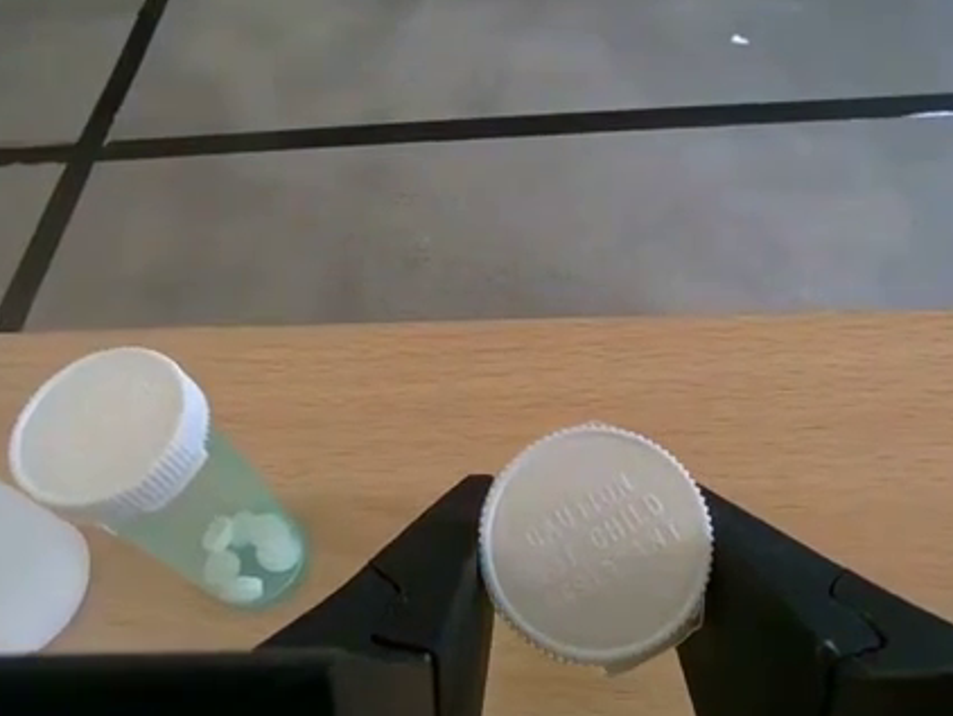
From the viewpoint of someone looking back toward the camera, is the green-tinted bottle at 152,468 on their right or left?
right
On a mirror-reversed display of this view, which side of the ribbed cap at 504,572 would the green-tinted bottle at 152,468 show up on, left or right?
right
